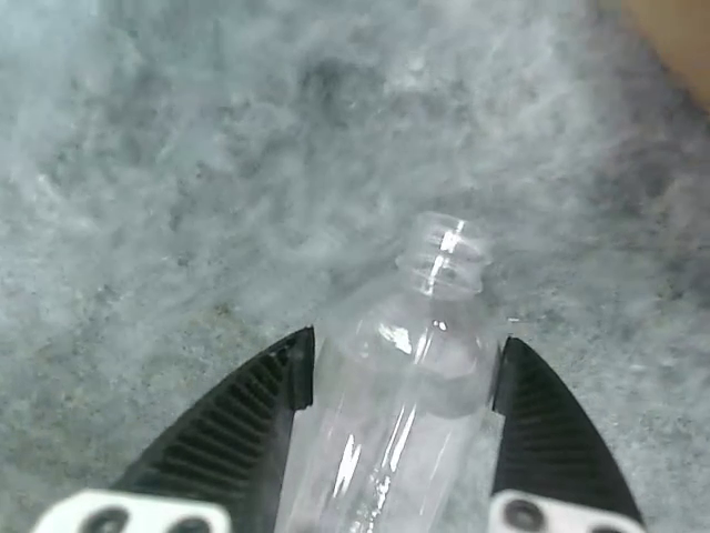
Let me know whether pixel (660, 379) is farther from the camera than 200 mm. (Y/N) N
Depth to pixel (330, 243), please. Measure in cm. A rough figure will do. Roughly 13 cm
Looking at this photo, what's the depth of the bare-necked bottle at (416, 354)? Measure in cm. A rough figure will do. Roughly 13 cm
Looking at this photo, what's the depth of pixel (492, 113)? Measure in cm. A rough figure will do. Roughly 12 cm
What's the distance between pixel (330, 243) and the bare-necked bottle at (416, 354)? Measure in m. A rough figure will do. Roughly 0.04 m
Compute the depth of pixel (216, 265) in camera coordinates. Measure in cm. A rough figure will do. Roughly 13 cm
